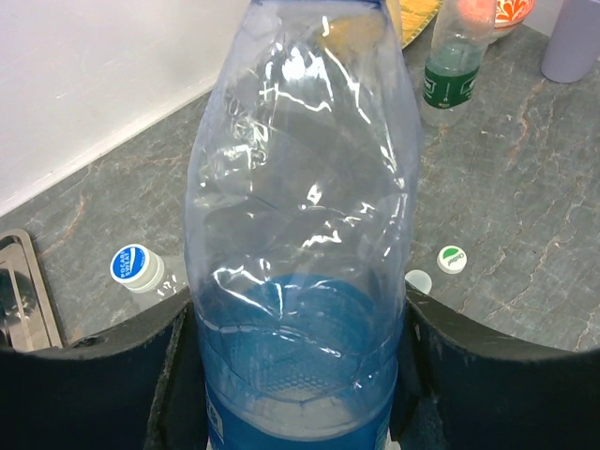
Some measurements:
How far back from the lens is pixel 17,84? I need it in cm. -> About 49.9 cm
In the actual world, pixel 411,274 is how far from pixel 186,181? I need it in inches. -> About 13.9 in
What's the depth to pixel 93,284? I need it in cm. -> About 49.4 cm
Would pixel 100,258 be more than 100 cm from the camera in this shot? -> No
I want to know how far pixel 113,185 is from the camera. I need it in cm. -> About 57.4 cm
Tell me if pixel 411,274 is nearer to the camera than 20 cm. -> No
